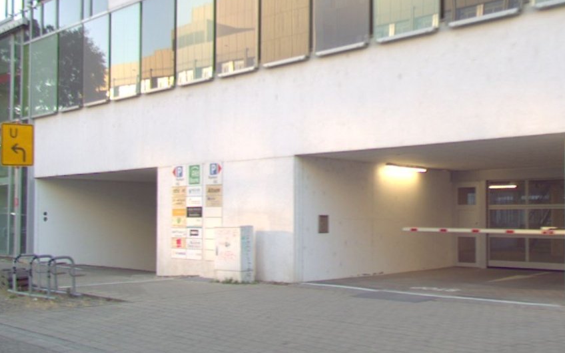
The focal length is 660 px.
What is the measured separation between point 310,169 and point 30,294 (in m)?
5.33

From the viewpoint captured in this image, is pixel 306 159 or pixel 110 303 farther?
pixel 306 159

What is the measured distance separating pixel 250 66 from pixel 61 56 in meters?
9.91

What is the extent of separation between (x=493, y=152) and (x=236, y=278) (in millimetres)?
5210

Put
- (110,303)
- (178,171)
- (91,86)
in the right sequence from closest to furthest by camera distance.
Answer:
(110,303) → (178,171) → (91,86)

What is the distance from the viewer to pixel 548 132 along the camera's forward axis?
890 cm

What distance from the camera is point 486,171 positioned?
15369 mm

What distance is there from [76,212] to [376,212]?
1073cm

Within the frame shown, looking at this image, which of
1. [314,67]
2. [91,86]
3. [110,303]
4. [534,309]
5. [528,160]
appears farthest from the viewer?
[91,86]

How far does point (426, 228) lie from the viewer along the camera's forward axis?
601 inches

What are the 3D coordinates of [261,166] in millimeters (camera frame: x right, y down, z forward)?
(-379, -190, 12865)

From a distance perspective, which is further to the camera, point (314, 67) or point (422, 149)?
point (314, 67)

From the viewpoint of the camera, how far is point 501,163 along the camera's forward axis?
13.9 metres

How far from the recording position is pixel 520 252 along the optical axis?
1480 centimetres

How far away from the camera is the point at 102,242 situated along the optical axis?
2141 cm

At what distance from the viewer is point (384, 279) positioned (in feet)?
42.5

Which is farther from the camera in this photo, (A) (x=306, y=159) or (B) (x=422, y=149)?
(A) (x=306, y=159)

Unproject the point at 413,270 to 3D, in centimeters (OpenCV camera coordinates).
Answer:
(298, 206, 1482)

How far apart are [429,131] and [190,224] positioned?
20.5 feet

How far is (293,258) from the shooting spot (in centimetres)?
1216

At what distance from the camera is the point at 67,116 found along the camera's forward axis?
60.8 ft

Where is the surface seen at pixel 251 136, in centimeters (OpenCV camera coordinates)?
(-59, -74, 1313)

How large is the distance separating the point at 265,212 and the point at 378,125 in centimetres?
305
